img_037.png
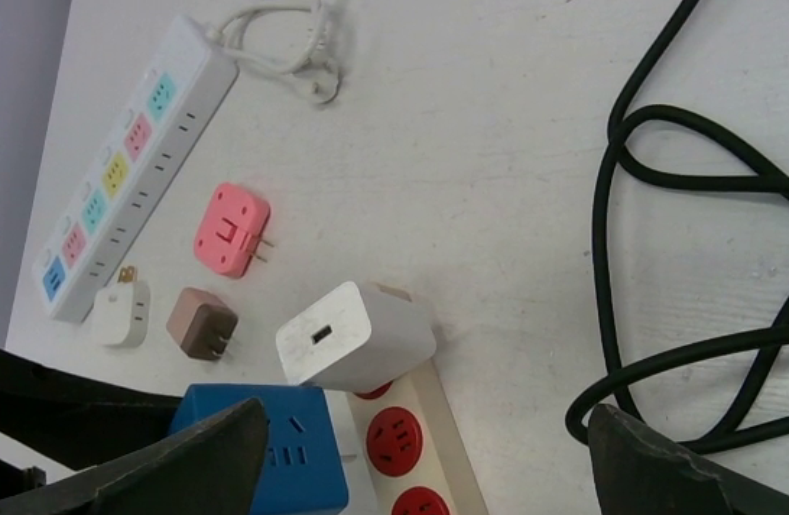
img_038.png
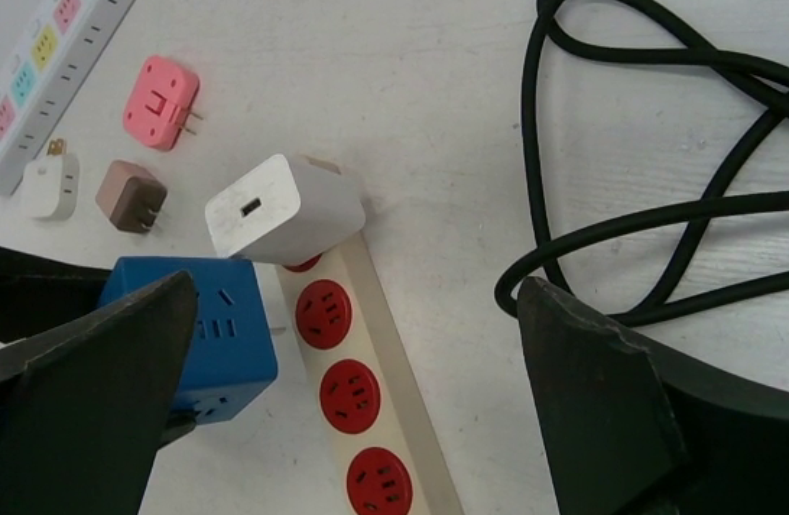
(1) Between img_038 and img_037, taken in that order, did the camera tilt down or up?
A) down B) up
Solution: B) up
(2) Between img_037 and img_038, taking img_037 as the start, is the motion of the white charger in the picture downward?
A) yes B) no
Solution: B) no
